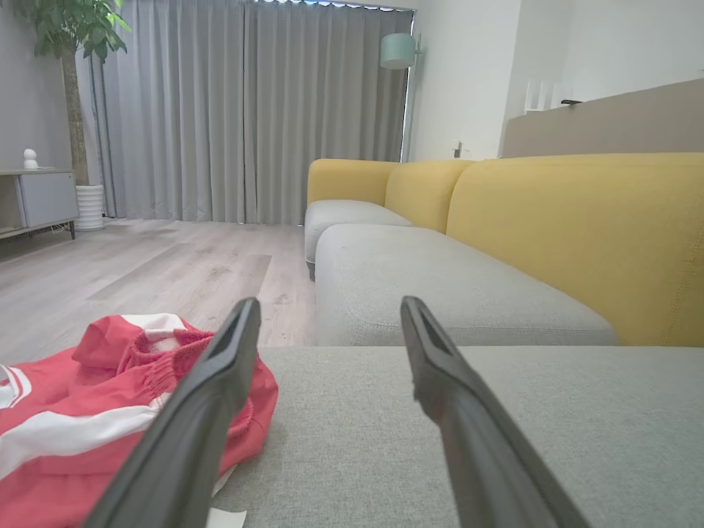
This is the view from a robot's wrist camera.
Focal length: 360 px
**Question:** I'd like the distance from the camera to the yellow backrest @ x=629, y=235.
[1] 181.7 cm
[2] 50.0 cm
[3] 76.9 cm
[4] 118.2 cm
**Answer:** 3

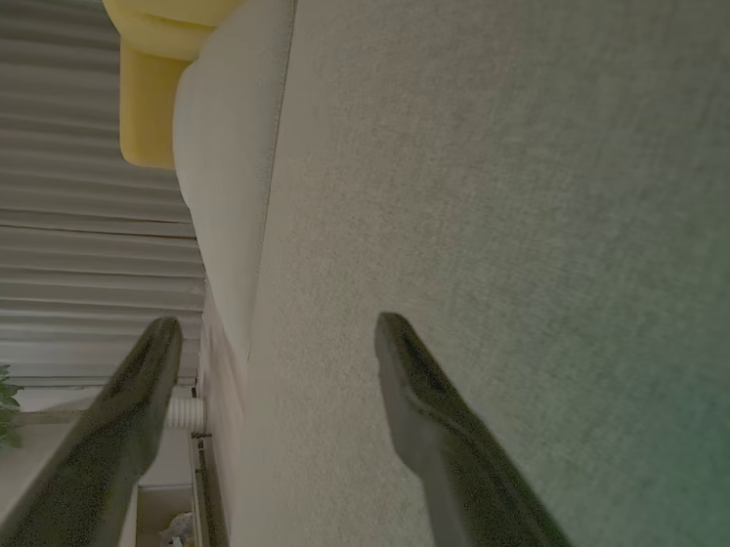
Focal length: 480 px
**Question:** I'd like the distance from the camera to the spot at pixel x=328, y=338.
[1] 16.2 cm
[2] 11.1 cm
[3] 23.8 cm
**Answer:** 3

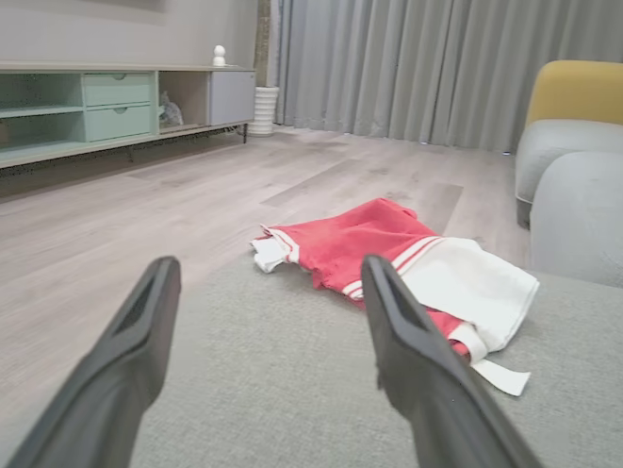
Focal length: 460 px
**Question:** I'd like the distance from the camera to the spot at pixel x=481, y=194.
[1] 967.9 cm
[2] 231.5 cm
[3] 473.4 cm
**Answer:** 2

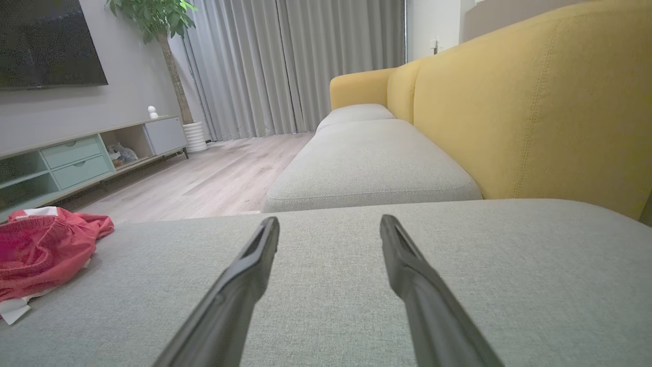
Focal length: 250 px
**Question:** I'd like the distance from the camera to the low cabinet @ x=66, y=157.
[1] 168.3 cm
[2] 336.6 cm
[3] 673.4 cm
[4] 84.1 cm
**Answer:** 1

